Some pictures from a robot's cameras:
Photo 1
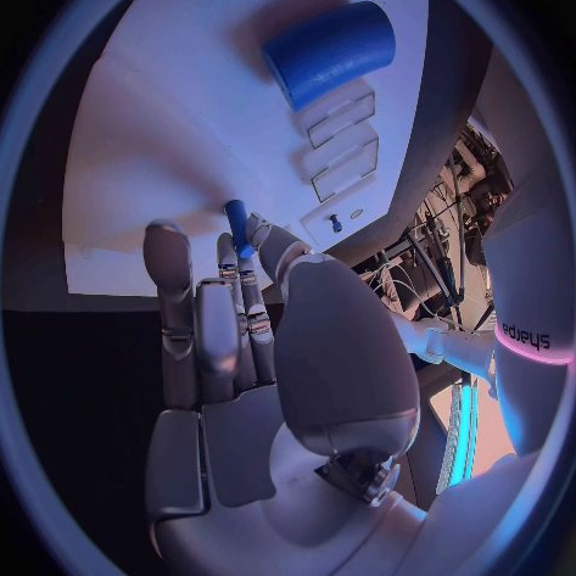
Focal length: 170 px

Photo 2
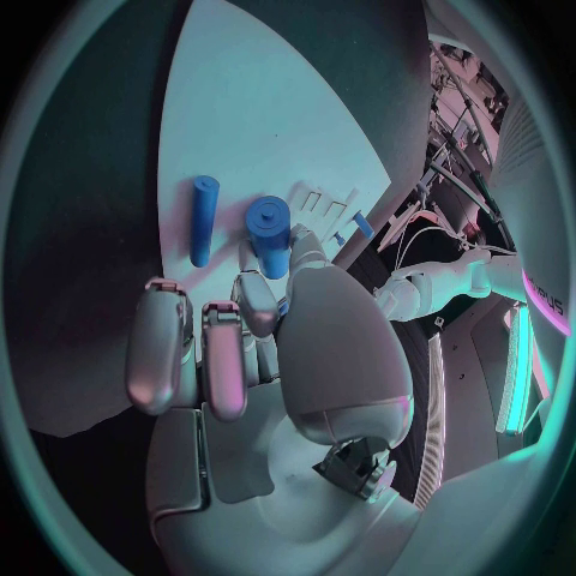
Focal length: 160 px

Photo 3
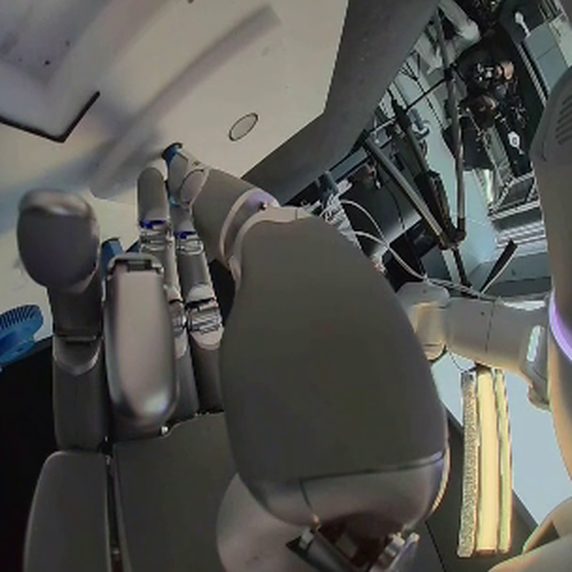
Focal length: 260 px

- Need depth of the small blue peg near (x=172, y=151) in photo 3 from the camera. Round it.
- 0.11 m
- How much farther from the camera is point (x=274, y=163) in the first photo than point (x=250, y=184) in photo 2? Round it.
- 0.02 m
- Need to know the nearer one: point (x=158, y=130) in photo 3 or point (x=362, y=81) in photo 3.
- Point (x=158, y=130) in photo 3
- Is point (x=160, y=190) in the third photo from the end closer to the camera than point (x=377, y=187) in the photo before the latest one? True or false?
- True
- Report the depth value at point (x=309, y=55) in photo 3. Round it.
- 0.13 m
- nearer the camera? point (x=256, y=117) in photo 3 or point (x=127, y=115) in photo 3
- Point (x=127, y=115) in photo 3
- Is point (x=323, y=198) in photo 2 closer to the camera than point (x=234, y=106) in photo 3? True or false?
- False
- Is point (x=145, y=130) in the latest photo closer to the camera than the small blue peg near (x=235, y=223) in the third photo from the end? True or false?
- True
